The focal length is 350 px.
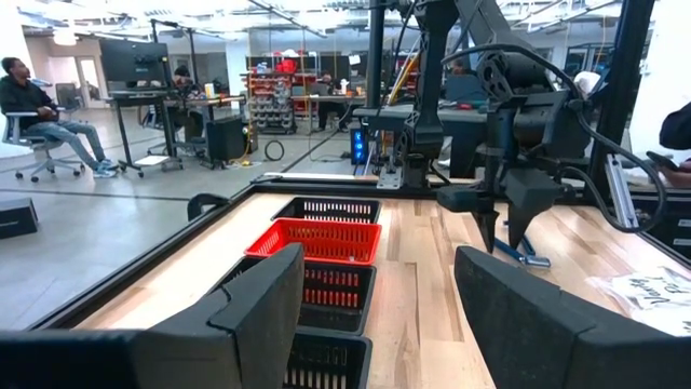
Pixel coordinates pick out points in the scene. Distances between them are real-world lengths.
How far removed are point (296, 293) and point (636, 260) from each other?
0.631 metres

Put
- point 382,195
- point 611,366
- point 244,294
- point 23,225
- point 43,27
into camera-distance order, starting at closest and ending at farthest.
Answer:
point 611,366 → point 244,294 → point 382,195 → point 23,225 → point 43,27

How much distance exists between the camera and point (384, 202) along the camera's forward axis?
0.779m

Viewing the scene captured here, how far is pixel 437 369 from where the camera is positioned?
0.353 metres

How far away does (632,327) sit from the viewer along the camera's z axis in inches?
2.34

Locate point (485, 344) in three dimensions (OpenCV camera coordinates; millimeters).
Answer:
(34, 37, 87)

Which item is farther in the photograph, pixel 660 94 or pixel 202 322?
pixel 660 94

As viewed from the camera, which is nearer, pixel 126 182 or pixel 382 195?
pixel 382 195

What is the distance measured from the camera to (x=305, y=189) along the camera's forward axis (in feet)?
2.840

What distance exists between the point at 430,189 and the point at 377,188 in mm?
122

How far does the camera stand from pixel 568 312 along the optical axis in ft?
0.212

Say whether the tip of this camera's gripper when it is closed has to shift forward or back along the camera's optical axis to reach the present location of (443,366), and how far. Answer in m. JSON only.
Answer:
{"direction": "forward", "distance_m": 0.245}

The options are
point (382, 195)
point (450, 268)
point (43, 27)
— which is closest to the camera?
point (450, 268)

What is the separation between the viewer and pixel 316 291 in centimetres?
44.1

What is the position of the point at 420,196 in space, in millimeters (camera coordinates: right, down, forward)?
(164, -4, 797)

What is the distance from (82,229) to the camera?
97.89 inches

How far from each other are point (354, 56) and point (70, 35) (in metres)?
3.550

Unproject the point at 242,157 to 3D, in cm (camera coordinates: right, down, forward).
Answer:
(-127.1, -48.7, 418.8)

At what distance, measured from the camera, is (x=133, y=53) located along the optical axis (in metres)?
3.343

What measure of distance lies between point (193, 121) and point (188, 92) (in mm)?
328

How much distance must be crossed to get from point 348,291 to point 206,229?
37.8 centimetres

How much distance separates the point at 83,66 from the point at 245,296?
228.29 inches

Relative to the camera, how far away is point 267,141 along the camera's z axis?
4.582 meters

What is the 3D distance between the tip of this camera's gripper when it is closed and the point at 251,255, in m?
0.337

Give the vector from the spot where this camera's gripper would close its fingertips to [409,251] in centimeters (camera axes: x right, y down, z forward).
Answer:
(8.9, 6.7, 45.5)

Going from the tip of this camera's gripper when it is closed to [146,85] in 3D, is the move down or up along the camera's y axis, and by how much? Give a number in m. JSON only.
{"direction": "up", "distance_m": 1.139}
